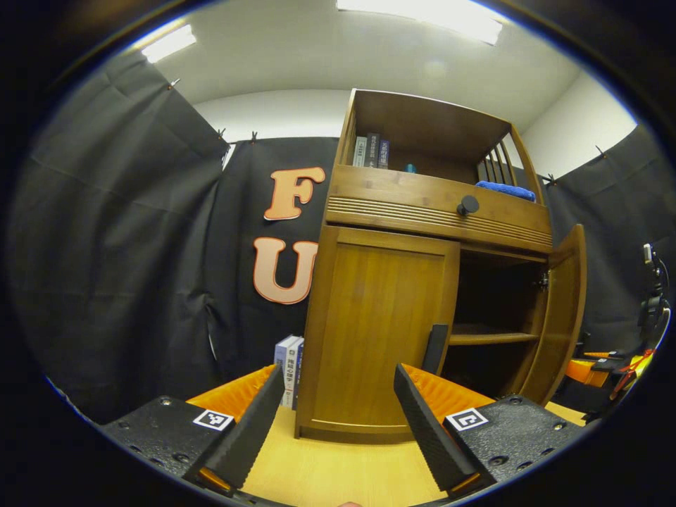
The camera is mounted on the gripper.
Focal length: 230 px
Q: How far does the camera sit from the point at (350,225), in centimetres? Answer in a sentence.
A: The point at (350,225) is at a depth of 45.3 centimetres.
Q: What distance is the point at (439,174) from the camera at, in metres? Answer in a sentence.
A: The camera sees the point at (439,174) at a depth of 0.862 metres.
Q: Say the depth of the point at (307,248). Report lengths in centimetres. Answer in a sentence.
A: The point at (307,248) has a depth from the camera of 100.7 centimetres.
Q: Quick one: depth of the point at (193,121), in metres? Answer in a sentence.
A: The point at (193,121) appears at a camera distance of 0.605 metres.
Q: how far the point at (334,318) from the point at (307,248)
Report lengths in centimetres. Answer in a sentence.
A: The vector from the point at (334,318) to the point at (307,248) has a length of 61.9 centimetres.
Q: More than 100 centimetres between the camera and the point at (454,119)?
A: No.
